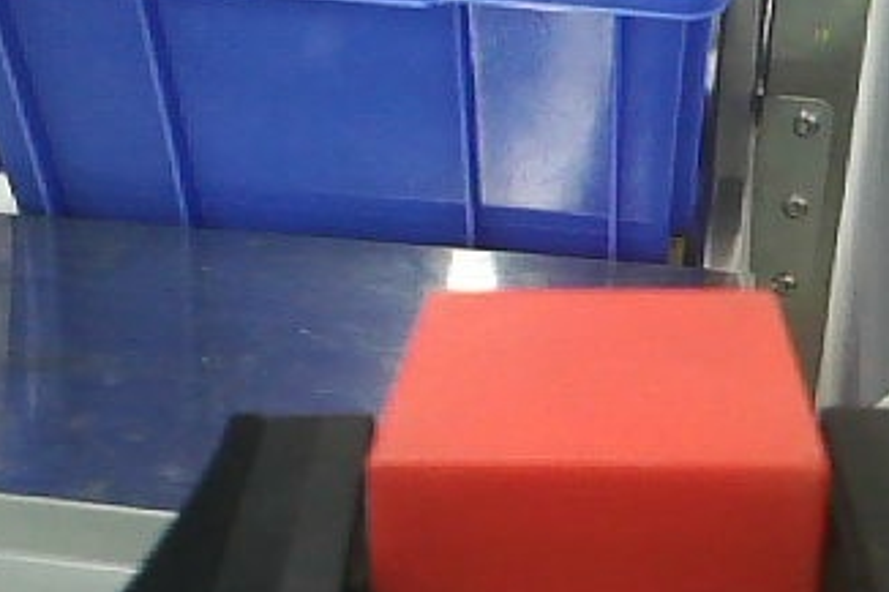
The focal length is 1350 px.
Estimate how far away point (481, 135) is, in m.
0.587
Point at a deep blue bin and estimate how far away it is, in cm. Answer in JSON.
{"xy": [475, 61], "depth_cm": 56.5}
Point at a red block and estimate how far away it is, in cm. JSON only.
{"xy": [598, 462], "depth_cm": 8.9}
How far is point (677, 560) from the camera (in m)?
0.092
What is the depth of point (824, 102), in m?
0.706
